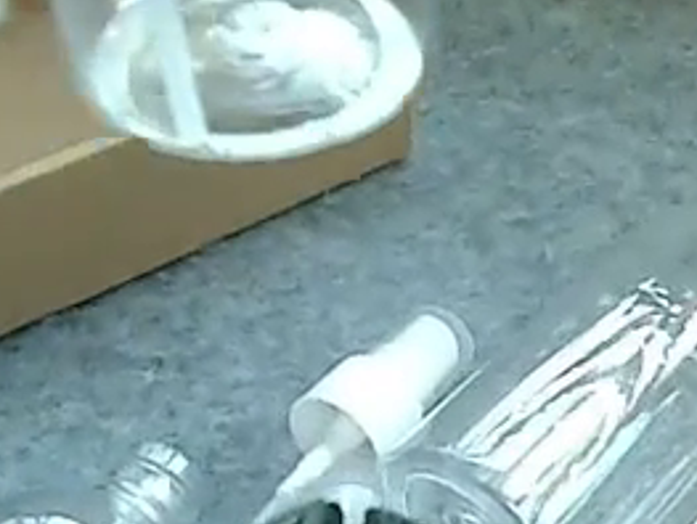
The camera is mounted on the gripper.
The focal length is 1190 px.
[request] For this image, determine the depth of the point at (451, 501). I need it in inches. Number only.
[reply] 9.4
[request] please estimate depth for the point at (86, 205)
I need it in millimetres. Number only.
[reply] 267
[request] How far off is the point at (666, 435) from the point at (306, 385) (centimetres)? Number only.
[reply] 8.0
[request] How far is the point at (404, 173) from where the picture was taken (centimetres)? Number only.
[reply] 32.0
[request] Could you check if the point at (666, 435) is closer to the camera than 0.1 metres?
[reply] No.
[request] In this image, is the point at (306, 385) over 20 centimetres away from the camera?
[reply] Yes.
